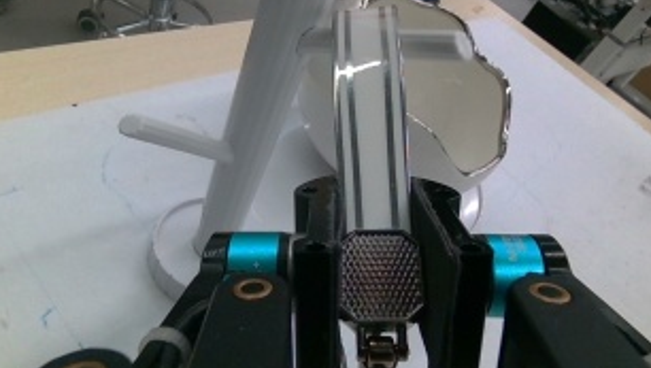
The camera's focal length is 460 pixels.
- 3D dist point (177, 328) to the textured metal fob at (381, 273): 4.1 cm
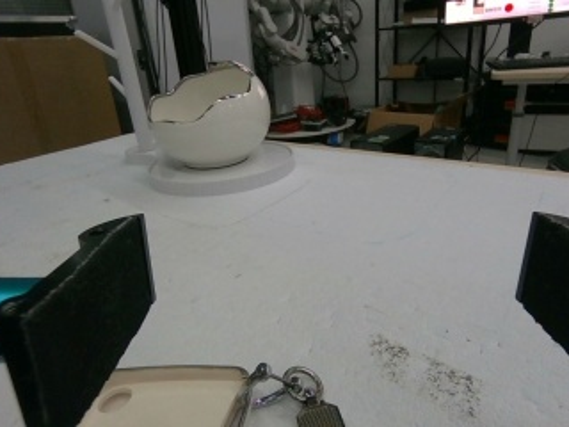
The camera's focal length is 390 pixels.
- 3D dist the key fob at (169, 397) to point (388, 61): 335.7 cm
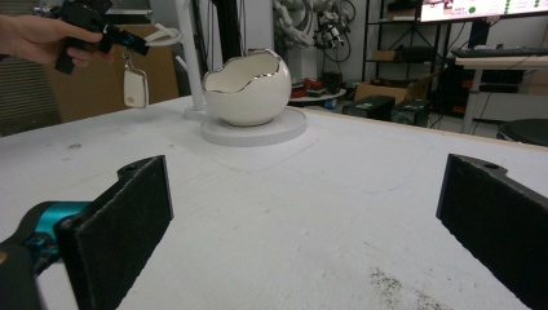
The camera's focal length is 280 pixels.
- 3D dist the hanging tag at (135, 88) to the bowl at (247, 87): 22.1 cm
